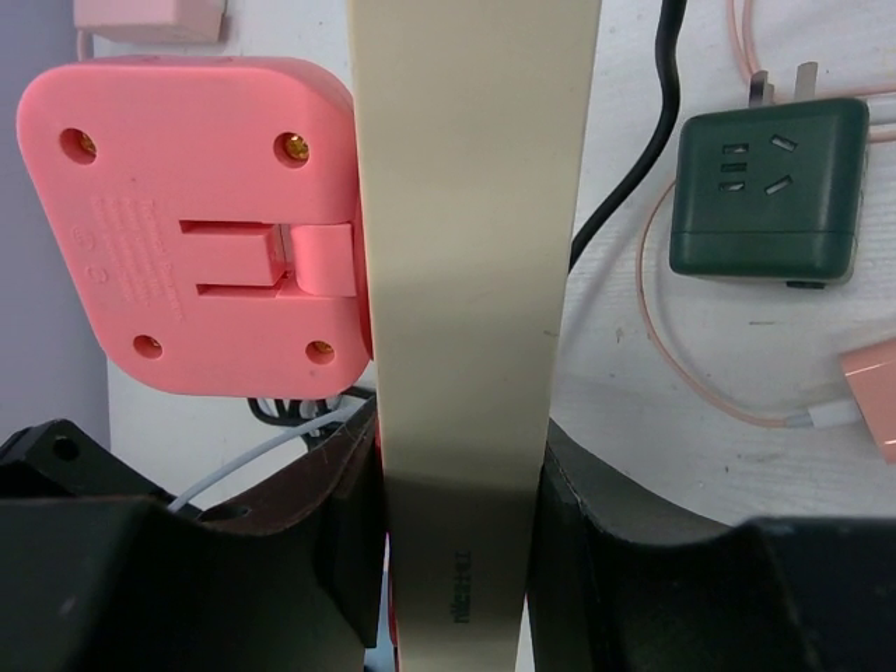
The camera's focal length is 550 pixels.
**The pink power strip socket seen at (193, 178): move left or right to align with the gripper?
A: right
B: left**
A

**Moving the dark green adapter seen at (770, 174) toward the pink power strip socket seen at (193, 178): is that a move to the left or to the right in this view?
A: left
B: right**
A

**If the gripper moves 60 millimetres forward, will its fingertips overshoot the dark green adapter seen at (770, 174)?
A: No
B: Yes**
A

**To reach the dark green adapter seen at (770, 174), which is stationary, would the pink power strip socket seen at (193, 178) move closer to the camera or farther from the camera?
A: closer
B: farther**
B

